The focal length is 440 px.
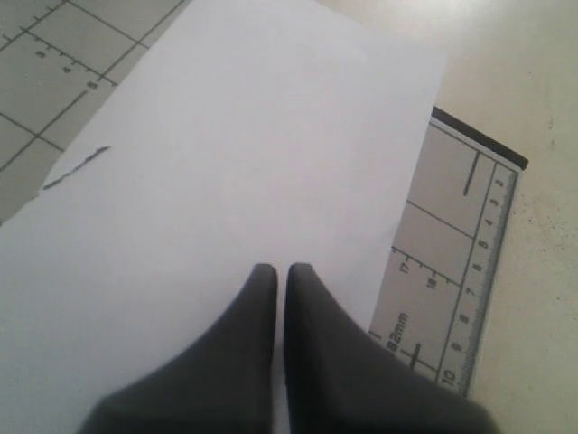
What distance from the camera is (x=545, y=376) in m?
0.160

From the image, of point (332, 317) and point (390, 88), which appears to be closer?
point (332, 317)

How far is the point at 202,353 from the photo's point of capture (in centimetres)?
7.2

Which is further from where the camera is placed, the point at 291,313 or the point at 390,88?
the point at 390,88

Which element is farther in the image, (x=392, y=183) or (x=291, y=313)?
(x=392, y=183)

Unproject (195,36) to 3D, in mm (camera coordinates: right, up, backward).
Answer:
(-38, 66, -184)

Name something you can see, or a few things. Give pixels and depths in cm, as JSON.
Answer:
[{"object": "white paper", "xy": [253, 135], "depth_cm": 16.7}]

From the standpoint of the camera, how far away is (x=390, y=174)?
0.174 meters

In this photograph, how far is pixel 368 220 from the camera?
0.162m

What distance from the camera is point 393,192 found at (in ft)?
0.558

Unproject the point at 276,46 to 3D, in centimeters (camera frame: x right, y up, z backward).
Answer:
(-0.5, 6.5, -19.2)

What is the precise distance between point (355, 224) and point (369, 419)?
0.110 metres

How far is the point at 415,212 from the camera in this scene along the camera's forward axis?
0.167 metres

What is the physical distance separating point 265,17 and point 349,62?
1.65 inches

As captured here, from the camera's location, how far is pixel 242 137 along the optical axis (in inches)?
6.52

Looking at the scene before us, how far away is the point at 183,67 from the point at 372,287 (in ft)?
0.360

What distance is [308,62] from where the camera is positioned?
0.192 m

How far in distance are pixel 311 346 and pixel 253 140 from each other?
0.336 ft
